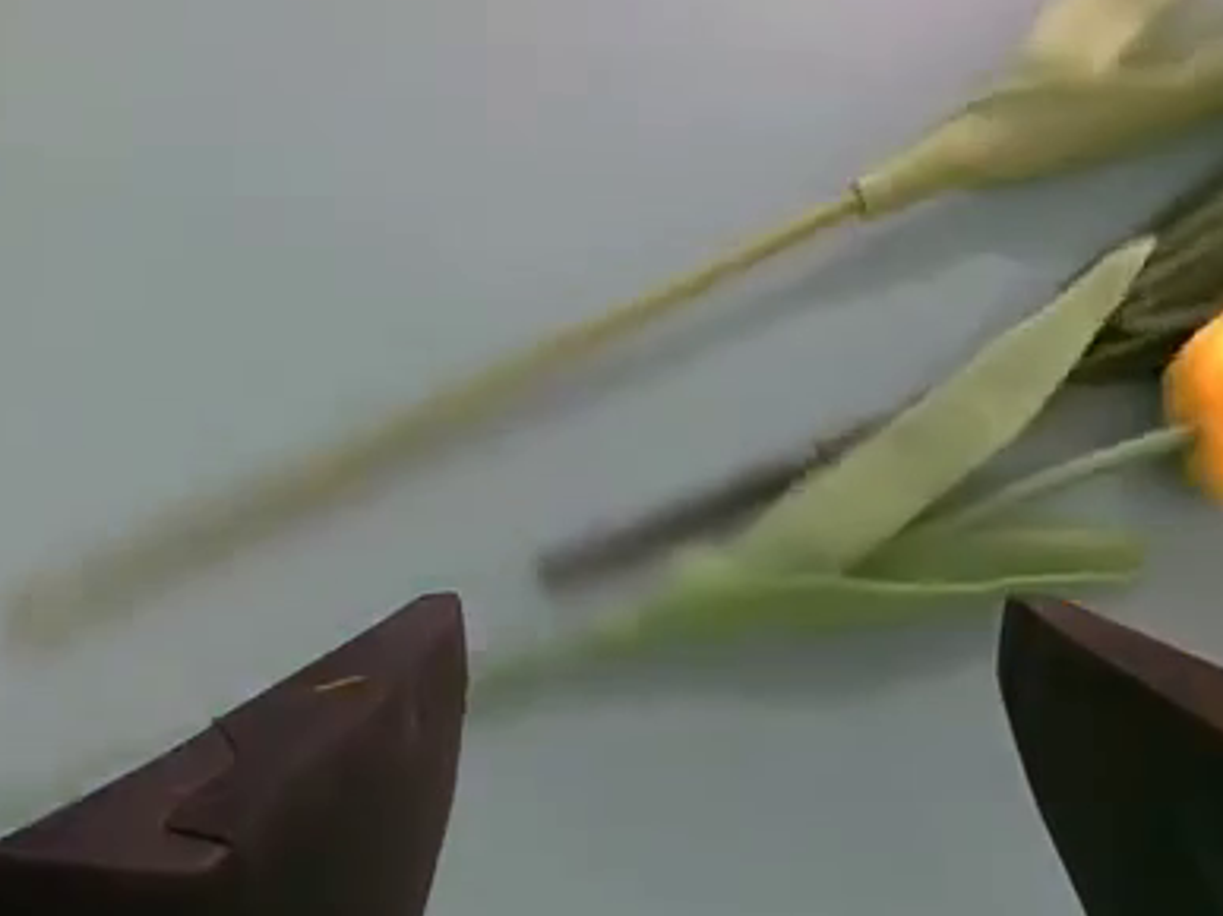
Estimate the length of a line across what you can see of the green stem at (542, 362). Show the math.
Physical span ≈ 18.0 cm
Edges: (11, 628), (857, 205)
Span in the image = √((857 - 11)² + (628 - 205)²) = 946 px
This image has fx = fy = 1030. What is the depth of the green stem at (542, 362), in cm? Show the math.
Distance = focal length × physical span / span in the image = 1030 × 18.0 / 946 = 19.6 cm
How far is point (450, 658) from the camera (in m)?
0.095
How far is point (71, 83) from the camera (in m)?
0.213
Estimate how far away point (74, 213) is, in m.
0.207
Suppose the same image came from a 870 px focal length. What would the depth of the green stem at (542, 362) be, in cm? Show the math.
Distance = focal length × physical span / span in the image = 870 × 18.0 / 946 = 16.6 cm
